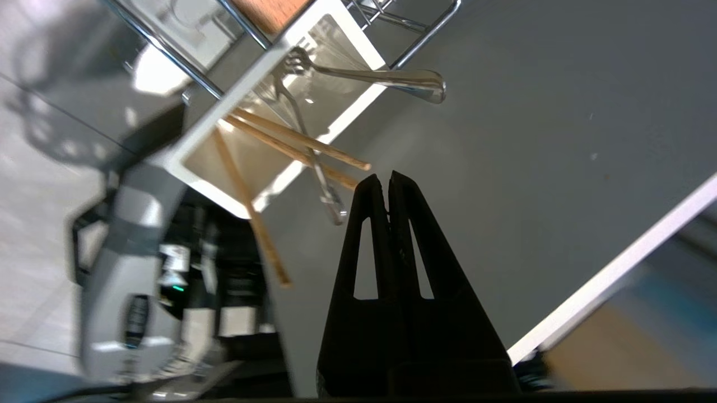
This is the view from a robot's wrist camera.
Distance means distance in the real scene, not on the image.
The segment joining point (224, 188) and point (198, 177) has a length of 0.023 meters.
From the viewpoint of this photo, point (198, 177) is 0.248 meters away.
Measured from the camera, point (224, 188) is 0.267 meters away.
